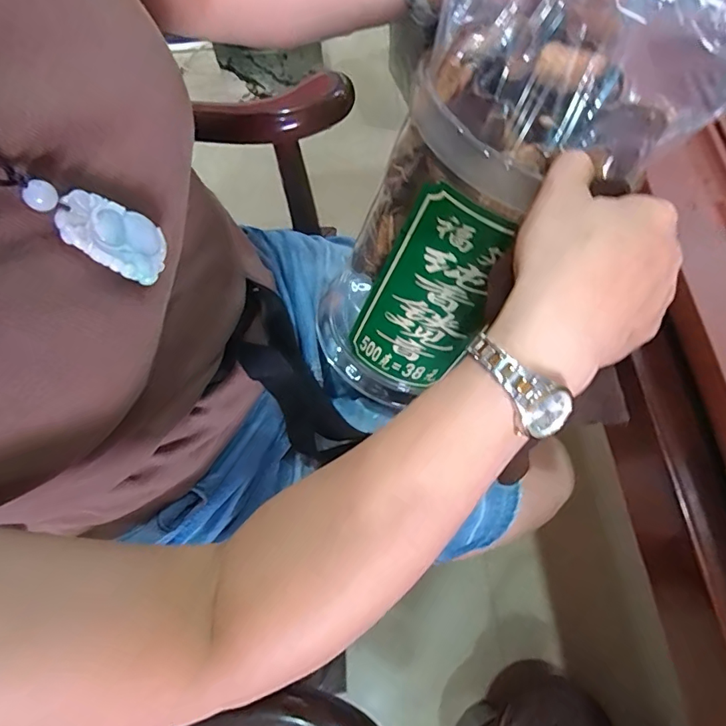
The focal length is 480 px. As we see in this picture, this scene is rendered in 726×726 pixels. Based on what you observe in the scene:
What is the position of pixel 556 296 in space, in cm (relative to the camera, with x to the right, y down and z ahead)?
(8.3, -2.8, 20.5)

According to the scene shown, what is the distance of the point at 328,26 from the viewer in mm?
376

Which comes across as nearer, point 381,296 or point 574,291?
point 574,291

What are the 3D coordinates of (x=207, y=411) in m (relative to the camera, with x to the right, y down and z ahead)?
(-0.118, 0.037, 0.362)

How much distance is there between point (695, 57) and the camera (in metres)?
0.280

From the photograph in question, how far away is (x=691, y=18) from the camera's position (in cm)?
27.0

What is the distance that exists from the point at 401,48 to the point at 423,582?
1424 millimetres

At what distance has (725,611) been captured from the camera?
1.028ft

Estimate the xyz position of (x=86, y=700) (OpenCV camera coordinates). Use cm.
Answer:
(-10.6, 13.0, 18.4)

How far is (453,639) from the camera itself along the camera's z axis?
0.937m

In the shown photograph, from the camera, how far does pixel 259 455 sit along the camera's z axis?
431 millimetres

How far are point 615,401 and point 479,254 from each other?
0.121m

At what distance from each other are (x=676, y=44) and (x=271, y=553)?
35.7 centimetres

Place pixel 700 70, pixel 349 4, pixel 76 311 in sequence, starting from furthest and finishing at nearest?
1. pixel 349 4
2. pixel 700 70
3. pixel 76 311

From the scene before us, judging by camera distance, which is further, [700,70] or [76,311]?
[700,70]

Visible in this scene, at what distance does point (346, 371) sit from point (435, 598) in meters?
0.717

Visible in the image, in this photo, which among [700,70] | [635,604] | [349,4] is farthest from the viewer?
[635,604]

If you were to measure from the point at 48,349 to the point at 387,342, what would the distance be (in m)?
0.267

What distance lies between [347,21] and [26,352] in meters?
0.346

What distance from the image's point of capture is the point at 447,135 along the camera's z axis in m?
0.274

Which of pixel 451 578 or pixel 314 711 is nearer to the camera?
pixel 314 711

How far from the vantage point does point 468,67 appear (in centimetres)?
28.7

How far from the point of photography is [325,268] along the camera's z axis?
52.3cm
